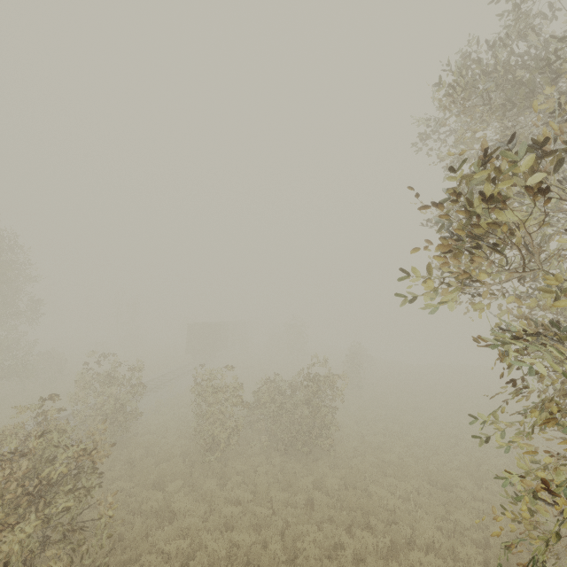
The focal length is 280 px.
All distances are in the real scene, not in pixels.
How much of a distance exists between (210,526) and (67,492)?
432cm

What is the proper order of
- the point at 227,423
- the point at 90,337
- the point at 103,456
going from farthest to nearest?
the point at 90,337
the point at 227,423
the point at 103,456

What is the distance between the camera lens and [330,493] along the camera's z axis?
11.0m

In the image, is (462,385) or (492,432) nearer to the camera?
(492,432)

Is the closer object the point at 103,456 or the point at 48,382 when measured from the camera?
the point at 103,456

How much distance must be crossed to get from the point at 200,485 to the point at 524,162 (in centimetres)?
1332

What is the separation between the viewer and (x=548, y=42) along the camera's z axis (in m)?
4.71

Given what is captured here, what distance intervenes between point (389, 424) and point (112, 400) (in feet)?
50.9

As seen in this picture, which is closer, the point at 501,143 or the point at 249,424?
the point at 501,143

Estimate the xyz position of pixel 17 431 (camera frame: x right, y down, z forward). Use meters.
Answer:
(-7.53, 4.17, 8.02)

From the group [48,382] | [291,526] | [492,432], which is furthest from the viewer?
[48,382]

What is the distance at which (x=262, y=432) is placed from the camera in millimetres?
15344

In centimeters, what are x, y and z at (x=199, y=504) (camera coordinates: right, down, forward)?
(-289, 763, 978)

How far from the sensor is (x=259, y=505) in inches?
398

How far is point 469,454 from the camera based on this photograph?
13.9 metres

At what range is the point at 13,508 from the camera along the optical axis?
19.0 feet

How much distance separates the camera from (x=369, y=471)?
1222 centimetres

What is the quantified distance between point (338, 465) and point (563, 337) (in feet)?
42.2

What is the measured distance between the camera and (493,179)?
2596 millimetres

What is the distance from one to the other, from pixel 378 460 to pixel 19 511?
42.5 feet
